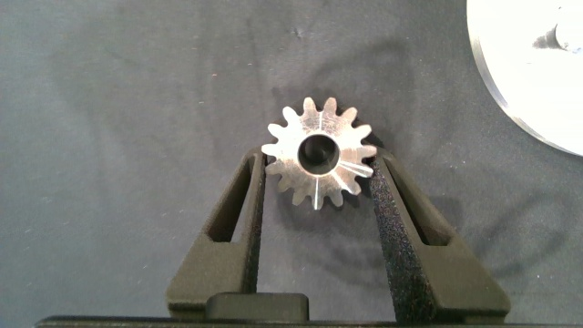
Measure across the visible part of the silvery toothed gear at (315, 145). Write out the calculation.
Physical size ≈ 3.9 cm
Endpoints: (289, 106), (346, 190)
Size in pixels = sqrt((346 - 289)^2 + (190 - 106)^2) = 102 px
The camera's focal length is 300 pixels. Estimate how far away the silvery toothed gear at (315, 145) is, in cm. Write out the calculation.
Distance from the camera = focal length * physical size / size in pixels = 300 * 3.9 / 102 = 11.5 cm
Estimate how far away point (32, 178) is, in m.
0.153
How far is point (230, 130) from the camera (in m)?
0.137
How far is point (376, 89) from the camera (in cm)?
12.7
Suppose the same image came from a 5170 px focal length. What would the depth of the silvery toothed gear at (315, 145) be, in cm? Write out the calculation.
Distance from the camera = focal length * physical size / size in pixels = 5170 * 3.9 / 102 = 197.7 cm
